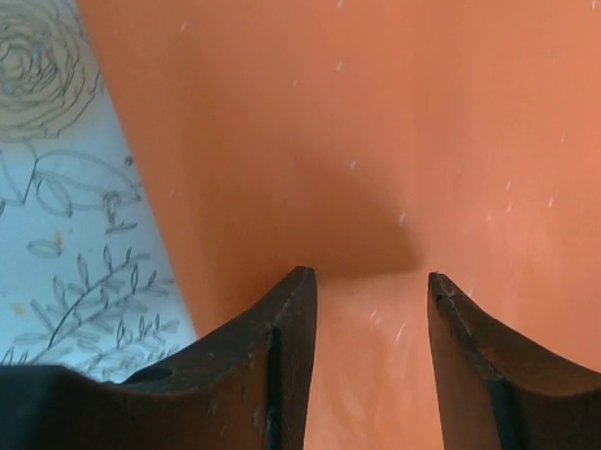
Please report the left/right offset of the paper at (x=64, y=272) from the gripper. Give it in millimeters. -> Lining my fingers up with the paper at (x=64, y=272) takes a sideways move of 82 millimeters left.
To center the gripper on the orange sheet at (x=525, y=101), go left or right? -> Relative to my fingers, the orange sheet at (x=525, y=101) is on my right.
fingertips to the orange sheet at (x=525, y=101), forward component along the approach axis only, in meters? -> Along where the gripper points, the separation between its tips and the orange sheet at (x=525, y=101) is 0.057 meters.
